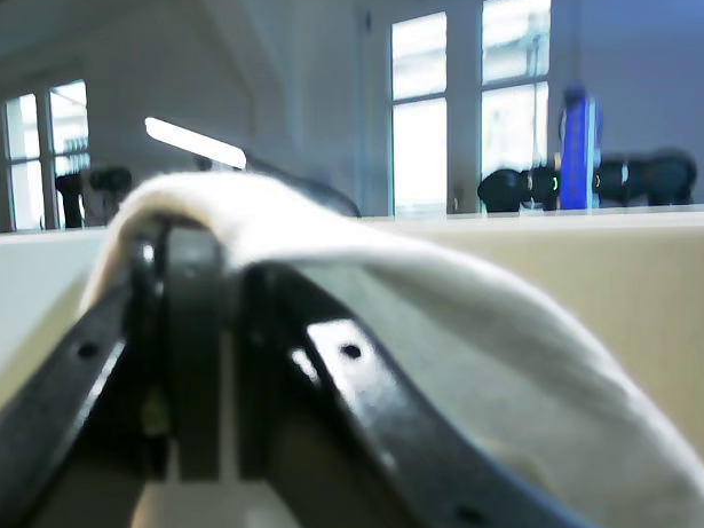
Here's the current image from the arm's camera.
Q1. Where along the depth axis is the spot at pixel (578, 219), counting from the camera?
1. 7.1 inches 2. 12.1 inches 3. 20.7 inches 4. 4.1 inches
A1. 3.

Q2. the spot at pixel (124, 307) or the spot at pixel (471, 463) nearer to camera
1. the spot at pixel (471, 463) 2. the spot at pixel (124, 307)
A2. 1.

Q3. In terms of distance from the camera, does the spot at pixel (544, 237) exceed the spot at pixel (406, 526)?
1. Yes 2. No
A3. 1.

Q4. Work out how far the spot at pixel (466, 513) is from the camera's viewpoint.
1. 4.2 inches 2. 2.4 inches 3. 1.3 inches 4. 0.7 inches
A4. 2.

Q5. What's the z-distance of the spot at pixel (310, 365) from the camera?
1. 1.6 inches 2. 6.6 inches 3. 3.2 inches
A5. 3.

